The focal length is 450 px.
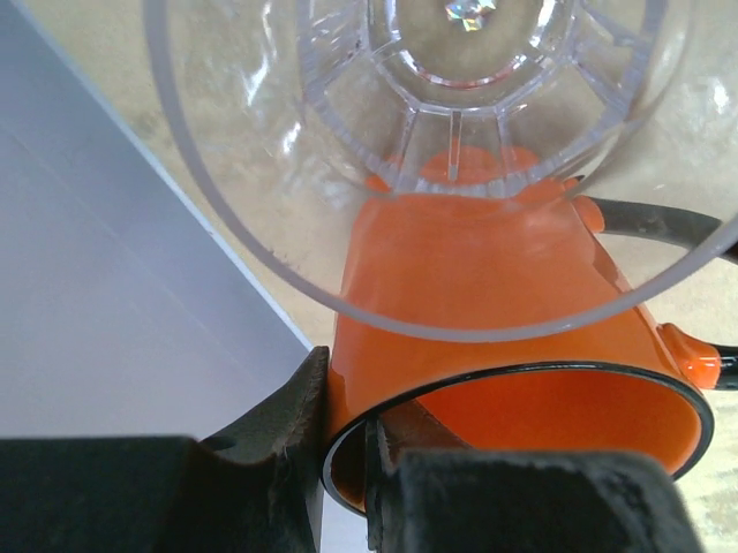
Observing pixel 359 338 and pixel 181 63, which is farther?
pixel 181 63

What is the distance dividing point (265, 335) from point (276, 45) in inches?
5.70

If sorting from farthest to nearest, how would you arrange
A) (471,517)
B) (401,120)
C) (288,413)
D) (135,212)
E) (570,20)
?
(135,212) > (401,120) > (570,20) > (288,413) > (471,517)

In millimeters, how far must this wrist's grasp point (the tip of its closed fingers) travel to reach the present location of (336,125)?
78

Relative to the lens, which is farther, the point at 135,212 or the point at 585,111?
the point at 135,212

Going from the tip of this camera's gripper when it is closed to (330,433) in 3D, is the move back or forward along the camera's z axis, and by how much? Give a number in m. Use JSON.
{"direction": "back", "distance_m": 0.053}

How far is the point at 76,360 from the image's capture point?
0.530 ft

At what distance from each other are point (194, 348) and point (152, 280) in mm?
36

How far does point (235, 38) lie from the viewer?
141mm

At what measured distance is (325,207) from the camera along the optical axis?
6.85 inches

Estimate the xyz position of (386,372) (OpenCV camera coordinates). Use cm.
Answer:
(0.2, 1.9, 9.1)

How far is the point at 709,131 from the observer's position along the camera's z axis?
134 mm

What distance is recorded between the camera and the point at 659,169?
143 millimetres

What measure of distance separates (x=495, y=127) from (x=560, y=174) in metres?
0.03

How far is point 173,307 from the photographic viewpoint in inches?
7.97

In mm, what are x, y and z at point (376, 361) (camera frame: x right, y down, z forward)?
(0, 17, 95)

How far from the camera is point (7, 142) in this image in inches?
6.30

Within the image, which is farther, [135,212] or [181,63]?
[135,212]

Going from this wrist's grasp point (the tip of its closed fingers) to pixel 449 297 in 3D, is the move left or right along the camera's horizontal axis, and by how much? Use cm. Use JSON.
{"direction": "right", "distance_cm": 2.5}

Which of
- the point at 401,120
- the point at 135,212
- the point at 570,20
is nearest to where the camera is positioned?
the point at 570,20

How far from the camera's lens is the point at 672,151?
0.457 feet

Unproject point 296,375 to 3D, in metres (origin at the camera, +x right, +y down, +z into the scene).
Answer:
(-0.020, 0.024, 0.115)

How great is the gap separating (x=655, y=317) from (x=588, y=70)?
0.350 ft

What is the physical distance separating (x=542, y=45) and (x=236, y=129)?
0.342 ft

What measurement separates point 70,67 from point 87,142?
0.101 feet

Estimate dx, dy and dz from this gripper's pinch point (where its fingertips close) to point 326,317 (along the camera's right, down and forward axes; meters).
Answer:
(-0.015, -0.007, 0.068)

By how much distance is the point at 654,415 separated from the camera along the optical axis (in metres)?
0.11
